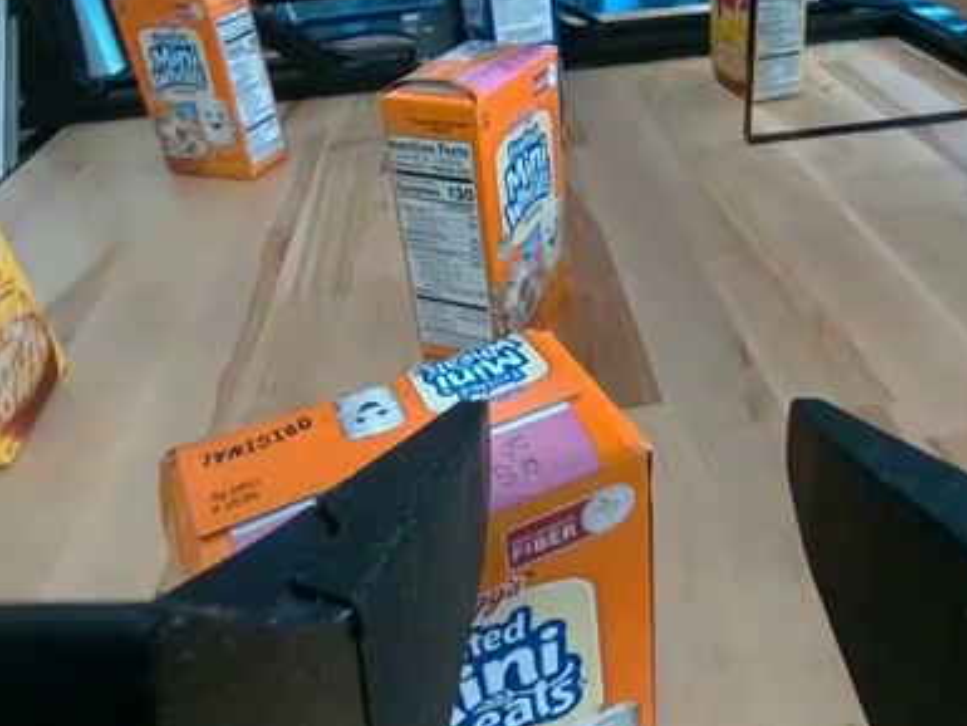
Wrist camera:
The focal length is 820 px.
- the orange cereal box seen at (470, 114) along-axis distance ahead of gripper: 7.7 in.
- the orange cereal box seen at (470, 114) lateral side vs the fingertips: Left.
